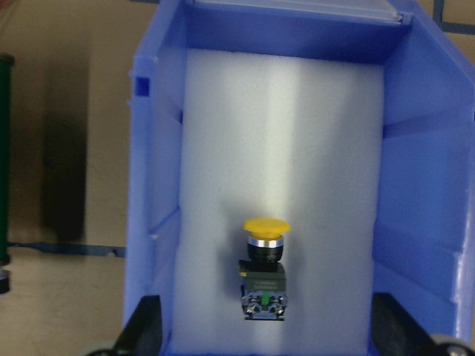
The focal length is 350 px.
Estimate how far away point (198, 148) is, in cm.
30.4
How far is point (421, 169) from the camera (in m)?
0.254
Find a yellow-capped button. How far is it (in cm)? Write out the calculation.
Pixel: (263, 228)
Endpoints: (244, 229), (289, 229)
Size in the image = 289 - 244 = 45 px
Real size ≈ 3.8 cm
Depth = focal length * real size / size in the image = 350 * 3.8 / 45 = 29.6 cm
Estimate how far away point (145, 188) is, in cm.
19.9
